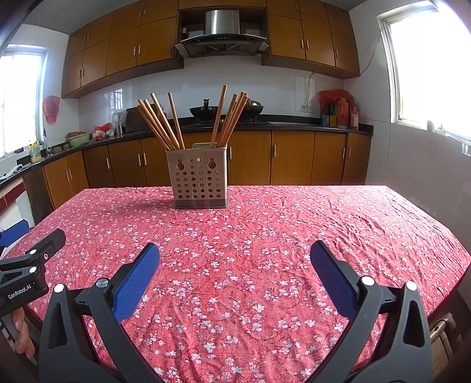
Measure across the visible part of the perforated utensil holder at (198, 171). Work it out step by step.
Real size ~ 13.0 cm
Edge pixels: (170, 177), (227, 175)
Size in the image = sqrt((227 - 170)**2 + (177 - 175)**2) = 57 px
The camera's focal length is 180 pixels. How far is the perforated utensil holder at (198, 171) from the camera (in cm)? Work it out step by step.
Distance from the camera = focal length * real size / size in the image = 180 * 13.0 / 57 = 41.1 cm
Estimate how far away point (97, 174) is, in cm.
149.6
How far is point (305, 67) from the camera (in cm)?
161.6
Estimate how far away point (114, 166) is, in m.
1.479
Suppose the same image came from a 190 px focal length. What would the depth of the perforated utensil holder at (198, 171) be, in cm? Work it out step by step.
Distance from the camera = focal length * real size / size in the image = 190 * 13.0 / 57 = 43.3 cm
